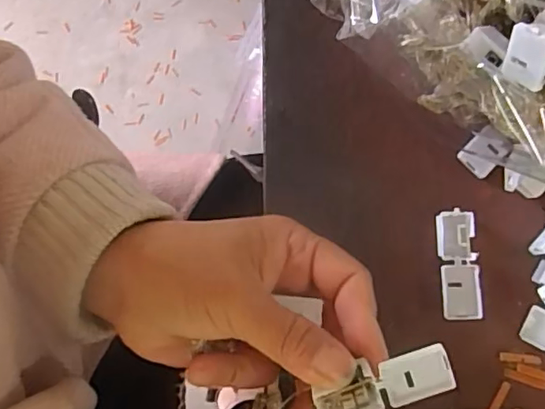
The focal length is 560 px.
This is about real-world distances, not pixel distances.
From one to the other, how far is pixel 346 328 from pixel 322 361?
0.02 meters

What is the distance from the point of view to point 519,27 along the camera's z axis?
230 mm

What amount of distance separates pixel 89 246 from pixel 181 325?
5.6cm

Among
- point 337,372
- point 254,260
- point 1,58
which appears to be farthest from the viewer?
point 1,58

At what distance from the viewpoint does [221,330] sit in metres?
0.24

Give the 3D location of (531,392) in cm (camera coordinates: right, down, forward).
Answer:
(13.5, 9.5, 30.1)

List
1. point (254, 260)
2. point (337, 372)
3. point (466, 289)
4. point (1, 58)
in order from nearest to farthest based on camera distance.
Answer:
point (337, 372), point (254, 260), point (466, 289), point (1, 58)

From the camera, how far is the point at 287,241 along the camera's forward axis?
26.3 cm

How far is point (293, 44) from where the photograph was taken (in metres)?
0.33

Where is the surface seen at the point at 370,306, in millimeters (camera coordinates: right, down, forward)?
(43, 42, 248)

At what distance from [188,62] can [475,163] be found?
86.1cm

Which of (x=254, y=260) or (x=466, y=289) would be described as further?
(x=466, y=289)

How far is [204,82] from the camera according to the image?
3.513 feet

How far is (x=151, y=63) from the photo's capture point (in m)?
1.09

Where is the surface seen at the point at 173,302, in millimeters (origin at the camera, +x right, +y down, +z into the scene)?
(-41, 39, 246)

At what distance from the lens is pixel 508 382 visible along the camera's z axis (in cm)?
30.2

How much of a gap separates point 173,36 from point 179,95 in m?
0.13

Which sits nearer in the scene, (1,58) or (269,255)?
(269,255)

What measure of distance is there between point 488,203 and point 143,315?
0.19 m

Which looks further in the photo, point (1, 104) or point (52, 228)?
point (1, 104)

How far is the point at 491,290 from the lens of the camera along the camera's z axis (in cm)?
30.7

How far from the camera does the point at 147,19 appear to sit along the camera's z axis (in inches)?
43.28

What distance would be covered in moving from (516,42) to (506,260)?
128mm
